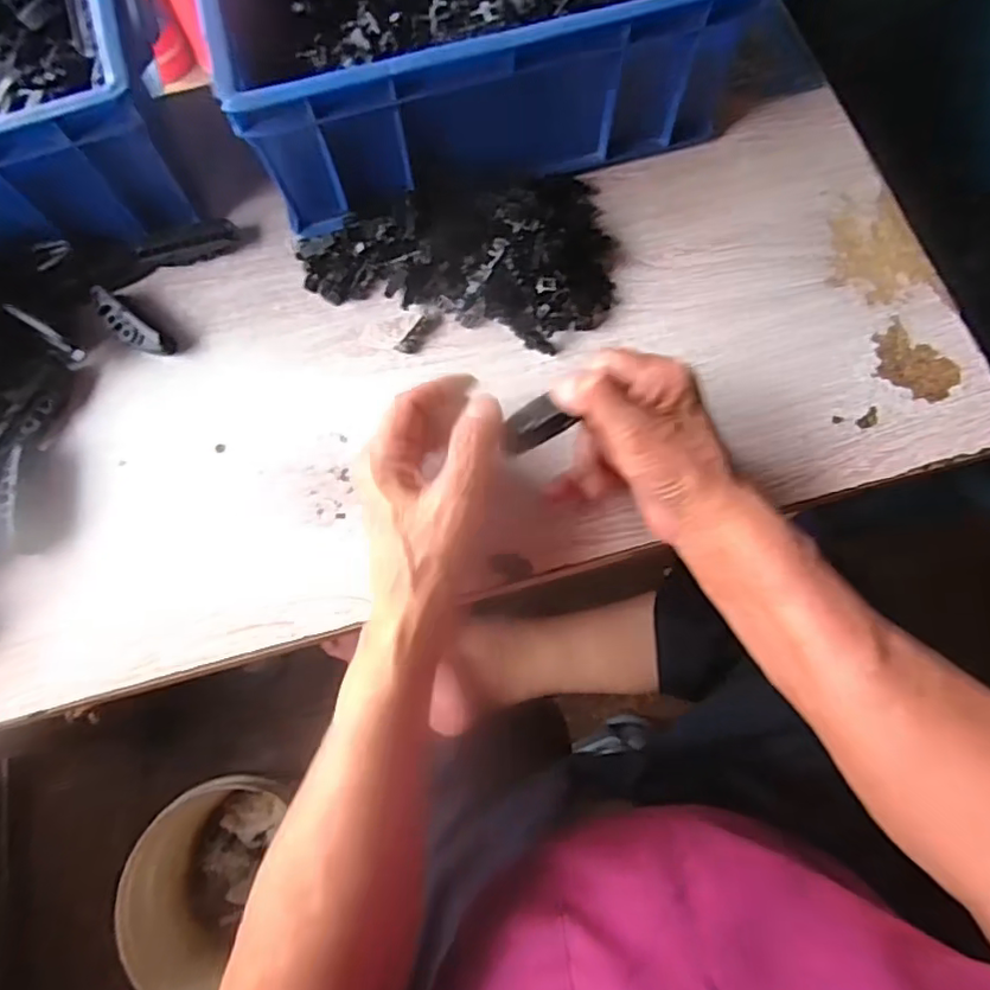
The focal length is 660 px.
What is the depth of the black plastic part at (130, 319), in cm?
46.1
